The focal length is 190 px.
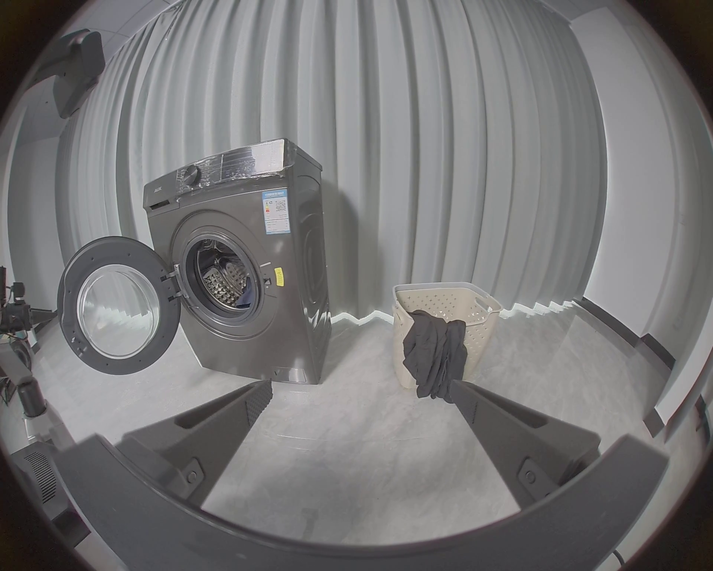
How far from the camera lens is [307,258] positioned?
0.59 metres

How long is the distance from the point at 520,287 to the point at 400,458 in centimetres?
131.6

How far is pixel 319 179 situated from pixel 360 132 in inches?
12.83

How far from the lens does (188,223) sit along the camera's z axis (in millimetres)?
470

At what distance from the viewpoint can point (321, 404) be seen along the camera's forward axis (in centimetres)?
64.8

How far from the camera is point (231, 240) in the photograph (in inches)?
19.22

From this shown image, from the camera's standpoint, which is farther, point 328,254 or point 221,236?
point 328,254

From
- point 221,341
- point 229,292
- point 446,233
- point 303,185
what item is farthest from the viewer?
point 446,233

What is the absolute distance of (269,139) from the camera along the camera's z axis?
2.514 ft

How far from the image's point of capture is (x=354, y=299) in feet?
3.64

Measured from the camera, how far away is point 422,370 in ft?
1.75

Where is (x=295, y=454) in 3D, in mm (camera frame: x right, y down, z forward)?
(-194, 531, 465)

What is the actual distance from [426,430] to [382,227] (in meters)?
0.93

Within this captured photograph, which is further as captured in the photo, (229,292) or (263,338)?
(229,292)

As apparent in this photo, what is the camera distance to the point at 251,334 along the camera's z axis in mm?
618

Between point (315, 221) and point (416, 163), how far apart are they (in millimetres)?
591

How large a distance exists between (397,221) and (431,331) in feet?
2.07

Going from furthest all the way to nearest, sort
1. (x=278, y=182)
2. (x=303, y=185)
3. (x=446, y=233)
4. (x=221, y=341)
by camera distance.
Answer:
(x=446, y=233)
(x=221, y=341)
(x=303, y=185)
(x=278, y=182)

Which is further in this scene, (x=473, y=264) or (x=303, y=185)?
(x=473, y=264)

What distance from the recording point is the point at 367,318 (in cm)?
117.2

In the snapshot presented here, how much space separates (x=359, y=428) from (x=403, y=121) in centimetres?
129.1

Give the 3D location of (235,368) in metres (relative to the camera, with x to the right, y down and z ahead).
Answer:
(-0.522, 0.364, 0.707)

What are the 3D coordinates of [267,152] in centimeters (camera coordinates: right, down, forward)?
(-21.8, -32.2, 38.6)
